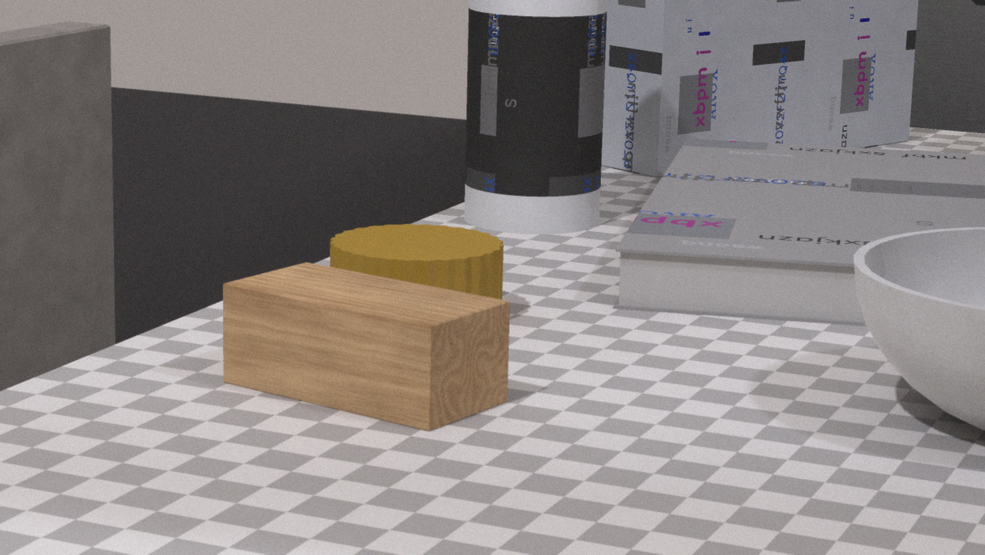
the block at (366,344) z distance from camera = 599 mm.
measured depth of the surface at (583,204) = 856 mm.
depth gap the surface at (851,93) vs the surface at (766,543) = 543 mm.
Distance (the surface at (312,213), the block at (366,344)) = 4027 mm.
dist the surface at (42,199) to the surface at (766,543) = 2720 mm.
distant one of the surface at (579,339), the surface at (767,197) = The surface at (767,197).
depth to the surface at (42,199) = 3129 mm.
